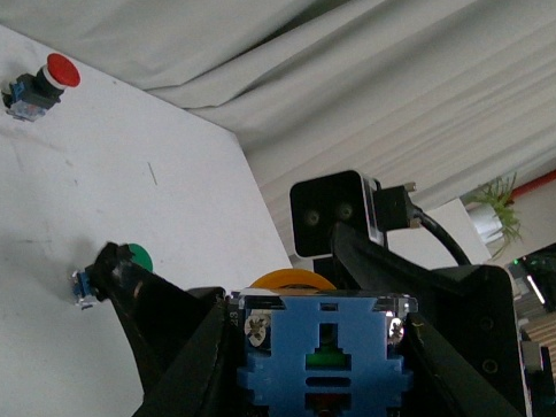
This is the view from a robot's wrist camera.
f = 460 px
[INFO] d_depth(the spot at x=245, y=113, the spot at x=83, y=198): 16.1 inches.
[INFO] the red-capped button observed depth: 17.5 inches.
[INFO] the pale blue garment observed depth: Not found.
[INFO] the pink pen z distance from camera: Not in frame.
